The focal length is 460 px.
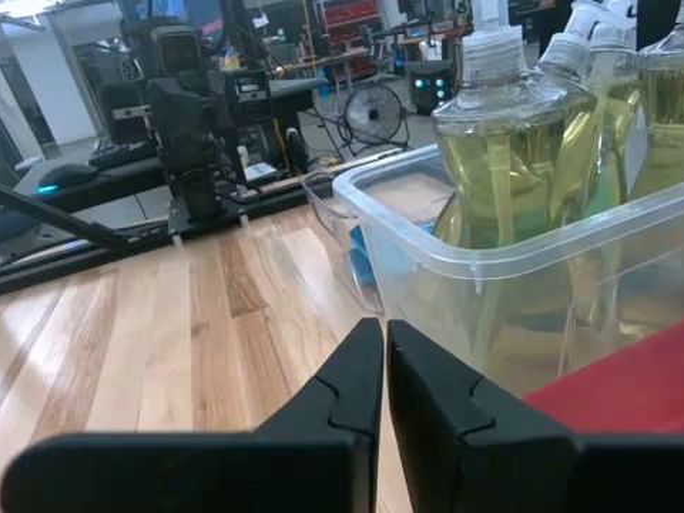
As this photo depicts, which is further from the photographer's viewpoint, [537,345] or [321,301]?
[321,301]

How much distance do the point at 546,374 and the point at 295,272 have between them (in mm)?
328

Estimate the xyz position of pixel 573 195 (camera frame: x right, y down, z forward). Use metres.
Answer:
(0.128, -0.033, 0.256)

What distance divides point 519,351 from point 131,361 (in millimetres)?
365

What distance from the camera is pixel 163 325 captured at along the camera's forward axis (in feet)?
1.642

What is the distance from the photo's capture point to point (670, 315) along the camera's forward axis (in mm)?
307

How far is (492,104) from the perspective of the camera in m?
0.243

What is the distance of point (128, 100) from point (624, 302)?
2.168 feet

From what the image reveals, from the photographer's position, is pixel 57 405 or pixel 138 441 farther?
pixel 57 405

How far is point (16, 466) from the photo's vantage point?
3.6 cm

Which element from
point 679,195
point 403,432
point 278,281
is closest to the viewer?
point 403,432

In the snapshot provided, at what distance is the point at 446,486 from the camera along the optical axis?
6.5 centimetres

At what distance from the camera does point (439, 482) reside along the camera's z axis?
68mm

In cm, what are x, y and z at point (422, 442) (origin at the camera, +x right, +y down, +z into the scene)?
(1.3, 3.1, 7.6)

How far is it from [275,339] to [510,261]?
0.934 feet

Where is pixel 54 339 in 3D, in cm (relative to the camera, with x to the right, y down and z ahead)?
(-32.2, 9.3, 51.3)

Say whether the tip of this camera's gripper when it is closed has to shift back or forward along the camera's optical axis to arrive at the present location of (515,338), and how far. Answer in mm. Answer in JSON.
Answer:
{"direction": "forward", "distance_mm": 145}

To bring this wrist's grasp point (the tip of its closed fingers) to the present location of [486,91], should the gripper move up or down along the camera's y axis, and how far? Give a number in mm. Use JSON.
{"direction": "up", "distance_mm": 106}

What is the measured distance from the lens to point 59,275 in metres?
0.670

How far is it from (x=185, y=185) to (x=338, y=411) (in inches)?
27.39

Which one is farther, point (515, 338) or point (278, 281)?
point (278, 281)

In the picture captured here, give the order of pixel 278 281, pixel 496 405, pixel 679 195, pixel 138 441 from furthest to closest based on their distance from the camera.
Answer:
pixel 278 281 → pixel 679 195 → pixel 496 405 → pixel 138 441

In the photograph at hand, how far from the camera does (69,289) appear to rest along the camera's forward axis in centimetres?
61.1

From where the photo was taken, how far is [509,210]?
25.2 centimetres

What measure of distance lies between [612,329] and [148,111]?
2.114 feet

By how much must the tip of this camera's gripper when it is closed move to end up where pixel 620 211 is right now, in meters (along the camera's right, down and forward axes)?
(0.127, -0.041, 0.117)

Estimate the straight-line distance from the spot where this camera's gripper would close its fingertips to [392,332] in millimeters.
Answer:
12
